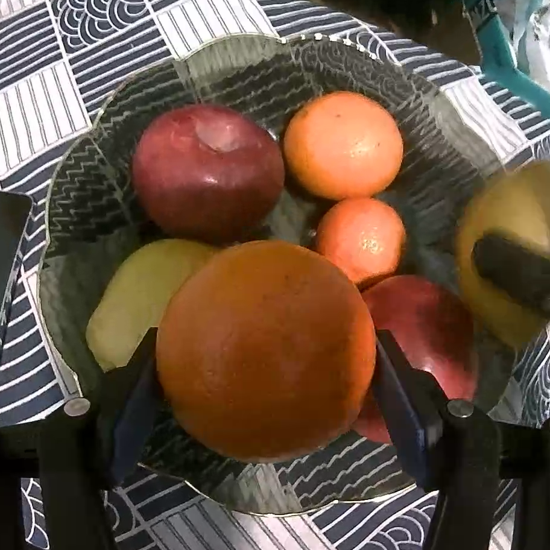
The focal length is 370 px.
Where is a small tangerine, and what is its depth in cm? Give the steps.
Position in the image: (362, 238)
Endpoints: (330, 208), (397, 267)
Size in pixels = sqrt((397 - 330)^2 + (267 - 208)^2) = 89 px
Actual size: about 4.4 cm
Distance = focal length * actual size / size in pixels = 370 * 4.4 / 89 = 18.3 cm
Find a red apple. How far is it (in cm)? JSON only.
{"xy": [208, 172], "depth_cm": 15.2}
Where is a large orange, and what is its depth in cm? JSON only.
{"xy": [265, 350], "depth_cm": 8.2}
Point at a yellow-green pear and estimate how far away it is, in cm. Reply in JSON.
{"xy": [132, 307], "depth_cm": 12.6}
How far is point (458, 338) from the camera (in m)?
0.13
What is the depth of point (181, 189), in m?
0.15
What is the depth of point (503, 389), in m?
0.14
